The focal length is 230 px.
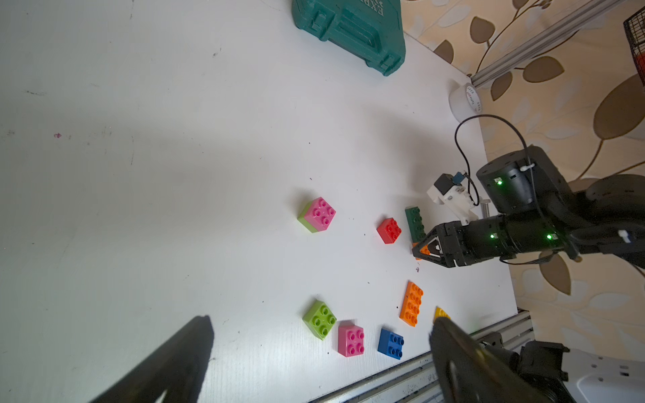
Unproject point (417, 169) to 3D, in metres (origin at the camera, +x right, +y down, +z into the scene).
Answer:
(0.217, -0.065, 0.498)

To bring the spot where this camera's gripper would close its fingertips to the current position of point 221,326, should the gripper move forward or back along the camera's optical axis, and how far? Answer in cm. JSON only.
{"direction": "forward", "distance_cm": 15.5}

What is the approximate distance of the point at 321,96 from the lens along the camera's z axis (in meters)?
0.395

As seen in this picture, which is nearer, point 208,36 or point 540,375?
point 208,36

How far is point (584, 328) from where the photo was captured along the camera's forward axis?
56.5 cm

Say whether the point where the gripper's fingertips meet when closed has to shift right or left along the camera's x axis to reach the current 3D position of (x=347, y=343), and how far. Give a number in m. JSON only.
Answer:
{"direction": "right", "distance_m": 0.038}

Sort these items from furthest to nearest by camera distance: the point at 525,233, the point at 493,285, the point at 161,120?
the point at 493,285
the point at 525,233
the point at 161,120

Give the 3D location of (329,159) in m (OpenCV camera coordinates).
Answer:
(0.015, -0.065, 0.375)

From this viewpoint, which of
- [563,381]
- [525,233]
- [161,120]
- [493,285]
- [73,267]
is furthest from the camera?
[493,285]

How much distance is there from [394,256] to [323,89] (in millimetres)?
311

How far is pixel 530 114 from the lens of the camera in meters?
0.680

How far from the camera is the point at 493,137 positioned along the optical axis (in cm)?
75.2

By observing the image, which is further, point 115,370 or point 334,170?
point 334,170

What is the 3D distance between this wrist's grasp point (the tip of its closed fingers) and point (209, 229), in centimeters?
21.2

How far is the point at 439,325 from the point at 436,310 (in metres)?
0.425

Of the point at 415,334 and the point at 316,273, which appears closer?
the point at 316,273

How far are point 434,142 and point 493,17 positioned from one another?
375 millimetres

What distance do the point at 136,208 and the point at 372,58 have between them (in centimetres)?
46.4

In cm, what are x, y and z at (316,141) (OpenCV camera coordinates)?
(-0.5, -9.2, 36.9)

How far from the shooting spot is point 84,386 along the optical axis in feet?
0.625

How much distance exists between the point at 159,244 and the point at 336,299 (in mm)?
236

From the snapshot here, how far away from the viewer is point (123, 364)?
20.5 centimetres

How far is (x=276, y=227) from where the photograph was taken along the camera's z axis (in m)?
0.305

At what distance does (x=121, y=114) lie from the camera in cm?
24.0

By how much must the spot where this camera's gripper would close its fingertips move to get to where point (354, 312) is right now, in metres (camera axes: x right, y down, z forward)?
(0.052, 0.109, 0.247)

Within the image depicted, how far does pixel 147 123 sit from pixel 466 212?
469 millimetres

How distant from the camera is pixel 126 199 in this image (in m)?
0.229
